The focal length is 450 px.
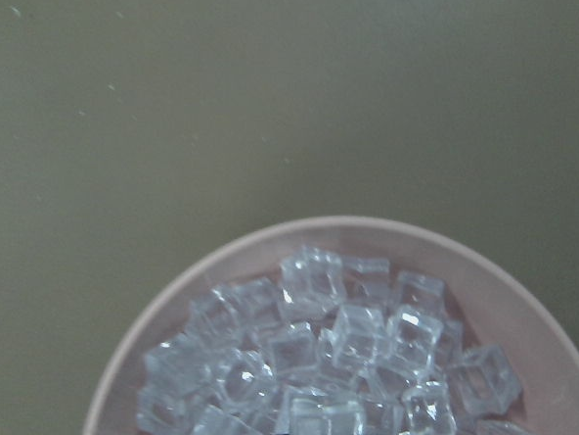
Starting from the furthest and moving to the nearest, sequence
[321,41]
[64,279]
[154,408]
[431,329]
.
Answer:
[321,41] → [64,279] → [431,329] → [154,408]

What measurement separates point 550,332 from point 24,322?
277 mm

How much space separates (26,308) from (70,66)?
6.13 inches

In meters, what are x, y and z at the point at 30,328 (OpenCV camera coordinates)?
(-0.154, 0.066, 0.271)

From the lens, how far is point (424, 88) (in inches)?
11.57

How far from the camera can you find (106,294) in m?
0.274

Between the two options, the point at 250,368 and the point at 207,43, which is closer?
the point at 250,368

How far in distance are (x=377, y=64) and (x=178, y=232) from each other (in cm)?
16.7

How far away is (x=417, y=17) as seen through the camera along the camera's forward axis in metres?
0.302

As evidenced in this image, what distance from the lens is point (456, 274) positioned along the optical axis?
0.200 m

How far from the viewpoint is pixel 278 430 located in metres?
0.202

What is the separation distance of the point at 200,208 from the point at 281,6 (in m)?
0.145

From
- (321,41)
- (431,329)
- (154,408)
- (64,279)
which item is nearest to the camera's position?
(154,408)

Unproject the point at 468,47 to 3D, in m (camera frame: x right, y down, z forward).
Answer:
(0.118, -0.112, 0.298)

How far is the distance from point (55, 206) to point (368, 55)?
0.221 meters

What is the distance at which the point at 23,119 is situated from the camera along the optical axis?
293 millimetres

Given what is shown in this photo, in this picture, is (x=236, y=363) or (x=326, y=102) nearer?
(x=236, y=363)

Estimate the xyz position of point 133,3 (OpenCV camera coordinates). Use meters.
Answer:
(-0.104, -0.143, 0.305)

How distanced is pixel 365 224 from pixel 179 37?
0.656 ft

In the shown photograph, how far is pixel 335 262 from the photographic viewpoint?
0.210 meters

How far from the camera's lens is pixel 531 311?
18.0 cm

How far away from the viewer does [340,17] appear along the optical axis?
0.991ft

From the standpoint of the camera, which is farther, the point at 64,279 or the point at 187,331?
the point at 64,279
